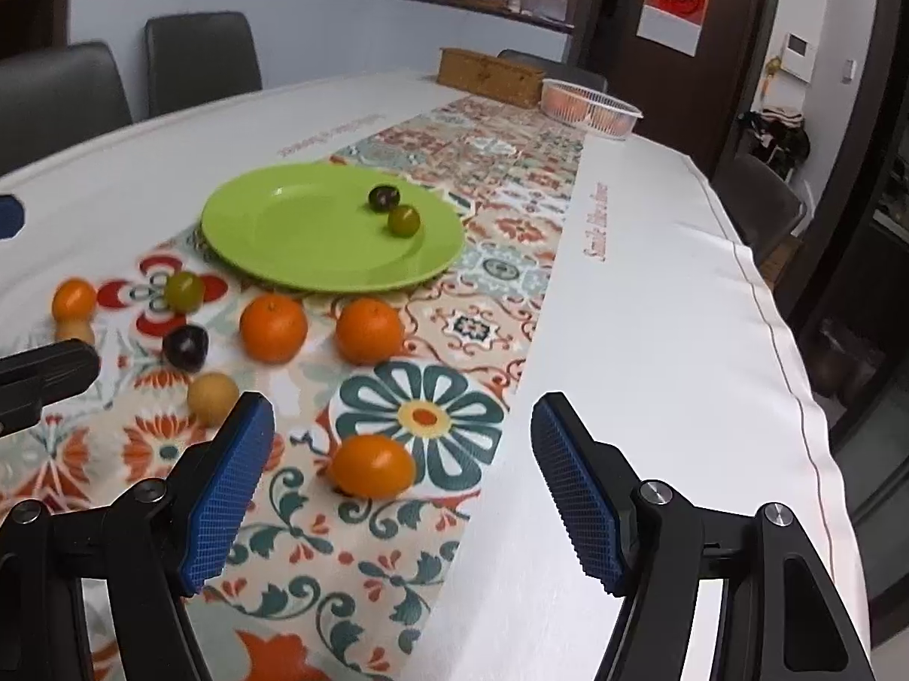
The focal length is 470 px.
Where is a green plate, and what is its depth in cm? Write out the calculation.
Position in the image: (291, 237)
Edge pixels: (202, 209), (463, 250)
Size in the image = √((463 − 202)² + (250 − 209)²) = 264 px
Physical size ≈ 22.0 cm
Depth = focal length × physical size / size in the image = 470 × 22.0 / 264 = 39.2 cm
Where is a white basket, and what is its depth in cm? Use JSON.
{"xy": [592, 107], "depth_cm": 93.7}
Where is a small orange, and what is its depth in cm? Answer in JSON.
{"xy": [372, 466], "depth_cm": 18.9}
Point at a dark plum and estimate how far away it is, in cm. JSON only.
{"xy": [186, 346], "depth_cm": 23.5}
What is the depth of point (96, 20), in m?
0.816
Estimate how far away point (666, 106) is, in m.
2.084
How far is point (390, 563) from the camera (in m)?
0.174
